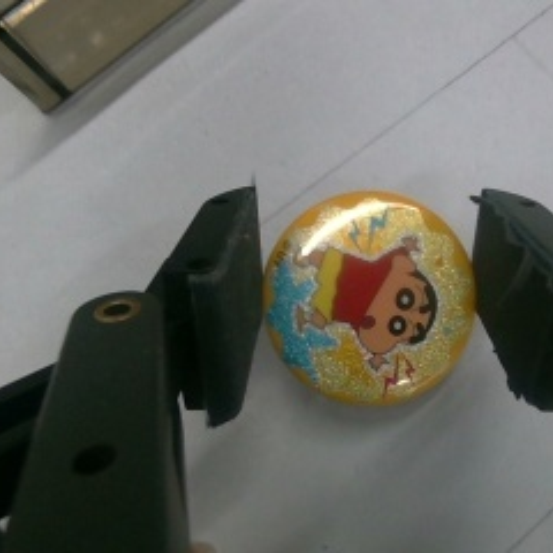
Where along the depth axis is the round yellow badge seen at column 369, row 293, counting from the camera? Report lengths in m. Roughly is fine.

0.10

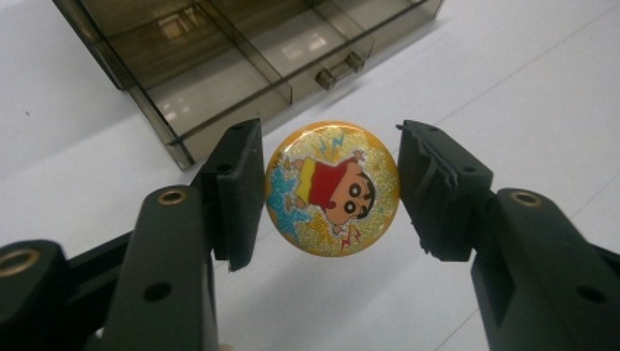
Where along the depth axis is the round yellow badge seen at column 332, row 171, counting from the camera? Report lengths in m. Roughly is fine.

0.10

